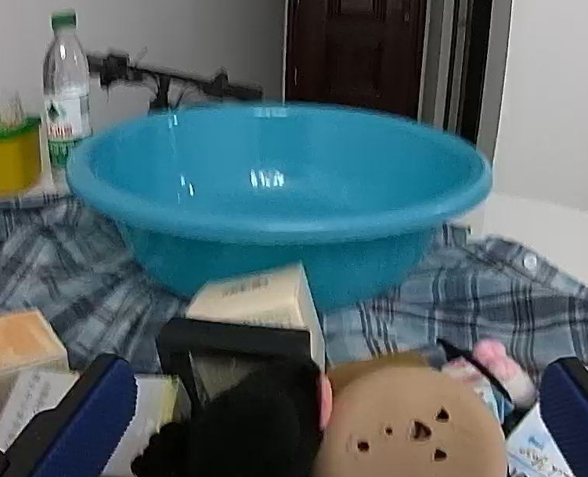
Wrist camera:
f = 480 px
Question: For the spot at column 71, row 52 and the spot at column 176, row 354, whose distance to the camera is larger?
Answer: spot at column 71, row 52

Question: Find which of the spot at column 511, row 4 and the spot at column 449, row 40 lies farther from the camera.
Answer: spot at column 449, row 40

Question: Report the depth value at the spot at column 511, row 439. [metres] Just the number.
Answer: 0.183

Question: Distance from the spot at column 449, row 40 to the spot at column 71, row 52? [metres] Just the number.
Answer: 3.023

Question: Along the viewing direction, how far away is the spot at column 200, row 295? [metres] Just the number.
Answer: 0.250

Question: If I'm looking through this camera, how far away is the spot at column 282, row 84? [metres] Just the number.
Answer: 4.022

